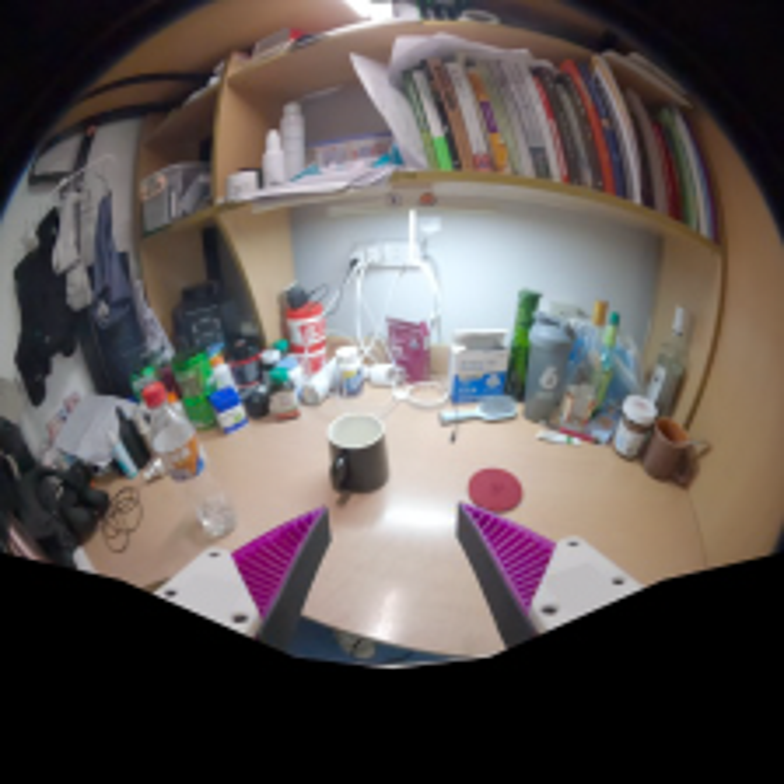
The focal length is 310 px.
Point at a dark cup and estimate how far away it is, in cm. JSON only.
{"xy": [358, 449], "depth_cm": 43.4}
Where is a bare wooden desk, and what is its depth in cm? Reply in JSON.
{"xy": [393, 526], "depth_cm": 42.3}
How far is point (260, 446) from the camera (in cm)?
58.0
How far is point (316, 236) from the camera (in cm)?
80.3
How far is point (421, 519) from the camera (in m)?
0.43
